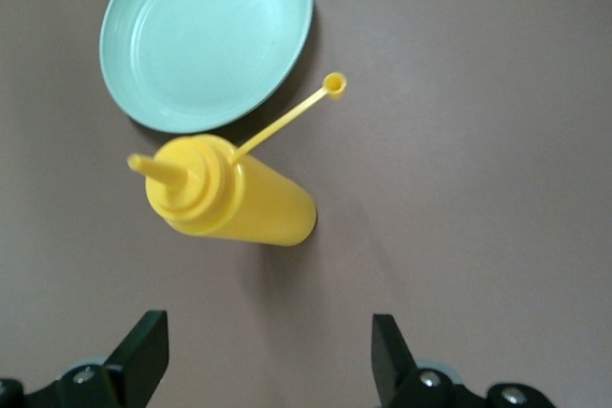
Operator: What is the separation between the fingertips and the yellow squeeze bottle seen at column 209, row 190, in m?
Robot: Close to 0.061 m.
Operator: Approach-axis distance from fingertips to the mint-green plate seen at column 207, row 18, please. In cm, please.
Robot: 23.3 cm in the pointing direction.
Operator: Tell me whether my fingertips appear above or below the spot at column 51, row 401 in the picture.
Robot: In the picture, the fingertips are above the spot at column 51, row 401.
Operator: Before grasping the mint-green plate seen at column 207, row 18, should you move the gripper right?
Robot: Nope
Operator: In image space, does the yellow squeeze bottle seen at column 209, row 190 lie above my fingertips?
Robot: Yep.
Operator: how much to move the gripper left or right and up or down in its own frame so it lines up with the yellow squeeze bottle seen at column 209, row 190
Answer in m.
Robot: It's 0.027 m left and 0.052 m up.
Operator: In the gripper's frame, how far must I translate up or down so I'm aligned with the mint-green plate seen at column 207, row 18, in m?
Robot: Move the gripper 0.177 m up.
